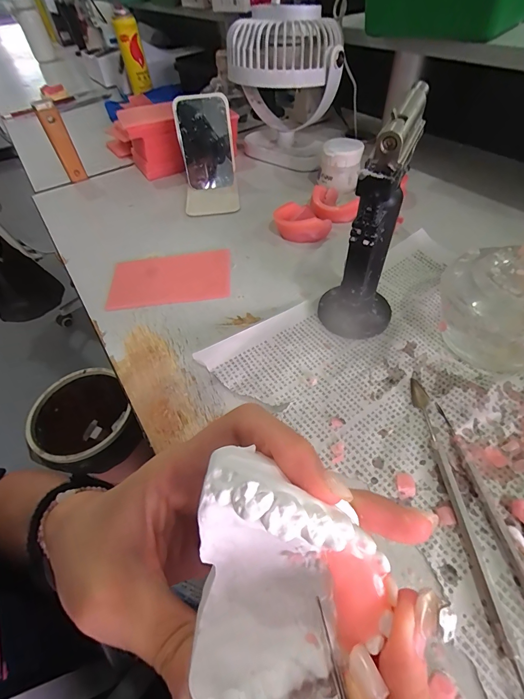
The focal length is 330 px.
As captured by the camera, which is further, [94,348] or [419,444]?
[94,348]

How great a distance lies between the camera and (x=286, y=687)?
0.310ft

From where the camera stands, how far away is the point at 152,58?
84.5 centimetres

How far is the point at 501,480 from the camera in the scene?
0.643 ft

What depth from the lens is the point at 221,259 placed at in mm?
337

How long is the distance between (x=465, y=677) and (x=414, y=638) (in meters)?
0.096

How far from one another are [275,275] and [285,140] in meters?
0.312

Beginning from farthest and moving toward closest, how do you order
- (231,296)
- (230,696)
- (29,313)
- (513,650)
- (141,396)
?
(29,313) > (231,296) > (141,396) > (513,650) > (230,696)

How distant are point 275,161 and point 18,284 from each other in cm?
112.0

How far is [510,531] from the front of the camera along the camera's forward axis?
0.578 feet

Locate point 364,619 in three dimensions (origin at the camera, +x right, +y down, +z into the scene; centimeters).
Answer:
(3.1, 8.1, 9.9)

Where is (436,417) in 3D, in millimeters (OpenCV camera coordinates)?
(117, 46, 221)

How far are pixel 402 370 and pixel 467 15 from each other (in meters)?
0.379

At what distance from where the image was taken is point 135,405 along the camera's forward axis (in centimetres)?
24.2

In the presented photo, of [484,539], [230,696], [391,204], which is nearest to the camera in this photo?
[230,696]

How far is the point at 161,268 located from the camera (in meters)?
0.322

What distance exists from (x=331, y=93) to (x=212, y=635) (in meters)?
0.556

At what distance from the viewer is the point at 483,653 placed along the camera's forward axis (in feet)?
0.490

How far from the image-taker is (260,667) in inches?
3.85

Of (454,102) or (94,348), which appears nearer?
(454,102)

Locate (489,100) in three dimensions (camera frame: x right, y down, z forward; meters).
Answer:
(0.415, -0.453, 0.601)

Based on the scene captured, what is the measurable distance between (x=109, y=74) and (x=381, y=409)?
1.195m

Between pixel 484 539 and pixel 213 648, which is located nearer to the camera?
pixel 213 648
